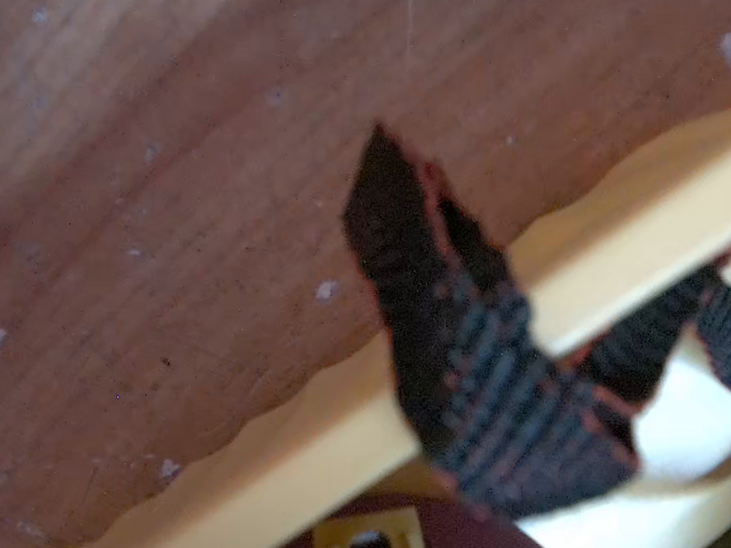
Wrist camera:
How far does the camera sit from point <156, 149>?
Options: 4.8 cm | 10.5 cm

10.5 cm

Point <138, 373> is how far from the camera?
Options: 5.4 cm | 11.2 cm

11.2 cm

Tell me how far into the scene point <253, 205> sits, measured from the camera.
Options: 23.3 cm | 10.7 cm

10.7 cm

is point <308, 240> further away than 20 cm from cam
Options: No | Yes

No

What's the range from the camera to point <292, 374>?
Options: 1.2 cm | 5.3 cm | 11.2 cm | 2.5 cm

11.2 cm

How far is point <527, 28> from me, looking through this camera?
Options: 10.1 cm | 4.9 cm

10.1 cm

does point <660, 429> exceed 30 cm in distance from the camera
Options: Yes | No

No

